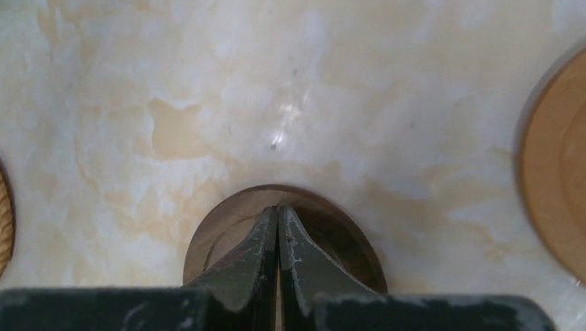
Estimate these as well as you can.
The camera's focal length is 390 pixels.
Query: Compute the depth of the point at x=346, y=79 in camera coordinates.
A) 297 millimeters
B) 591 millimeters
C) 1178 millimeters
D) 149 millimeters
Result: D
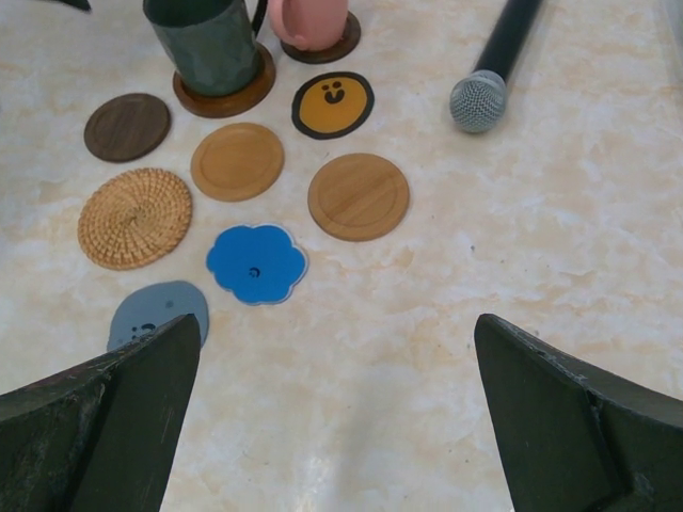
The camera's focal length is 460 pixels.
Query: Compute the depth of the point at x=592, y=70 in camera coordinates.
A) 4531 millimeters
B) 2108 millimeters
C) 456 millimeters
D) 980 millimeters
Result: C
